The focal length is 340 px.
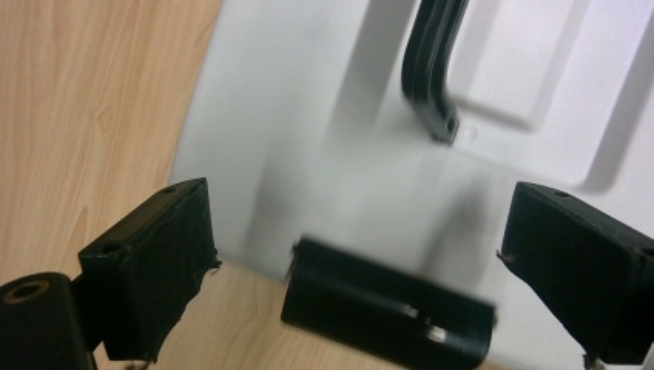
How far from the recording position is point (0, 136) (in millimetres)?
277

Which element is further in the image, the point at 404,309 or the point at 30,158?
the point at 30,158

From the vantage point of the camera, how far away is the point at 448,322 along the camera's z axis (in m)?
0.12

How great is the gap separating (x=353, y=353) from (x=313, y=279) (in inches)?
6.73

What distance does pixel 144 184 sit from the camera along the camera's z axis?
0.882 feet

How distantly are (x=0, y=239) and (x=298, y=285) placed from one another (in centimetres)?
30.8

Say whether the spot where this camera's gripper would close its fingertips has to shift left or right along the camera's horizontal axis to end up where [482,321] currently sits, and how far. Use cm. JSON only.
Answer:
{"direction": "right", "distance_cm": 4.8}

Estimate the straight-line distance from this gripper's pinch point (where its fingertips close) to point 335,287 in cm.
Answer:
3.2

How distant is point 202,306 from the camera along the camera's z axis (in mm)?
269

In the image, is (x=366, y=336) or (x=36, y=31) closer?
(x=366, y=336)

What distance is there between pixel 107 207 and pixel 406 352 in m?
0.26

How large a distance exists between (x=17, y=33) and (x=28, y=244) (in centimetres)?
17.4

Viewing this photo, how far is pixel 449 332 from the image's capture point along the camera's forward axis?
121 millimetres

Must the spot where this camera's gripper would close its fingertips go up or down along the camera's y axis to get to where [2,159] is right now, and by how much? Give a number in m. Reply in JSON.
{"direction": "up", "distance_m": 0.029}

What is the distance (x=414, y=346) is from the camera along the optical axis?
4.75 inches

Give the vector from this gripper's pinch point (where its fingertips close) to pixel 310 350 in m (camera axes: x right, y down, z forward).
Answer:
(-0.022, 0.123, 0.150)

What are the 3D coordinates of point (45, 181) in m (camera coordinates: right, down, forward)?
(-0.234, -0.003, 0.276)

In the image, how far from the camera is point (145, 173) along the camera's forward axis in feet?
0.88

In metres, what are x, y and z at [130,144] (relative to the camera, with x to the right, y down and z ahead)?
(-0.159, -0.033, 0.268)

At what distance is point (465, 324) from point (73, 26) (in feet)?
1.13

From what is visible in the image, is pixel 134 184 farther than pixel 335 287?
Yes

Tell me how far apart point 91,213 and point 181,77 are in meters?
0.13

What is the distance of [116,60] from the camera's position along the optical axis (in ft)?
0.87

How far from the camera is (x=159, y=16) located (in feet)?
0.86

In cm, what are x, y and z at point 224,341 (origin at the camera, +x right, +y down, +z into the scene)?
(-8.3, 12.6, 26.9)
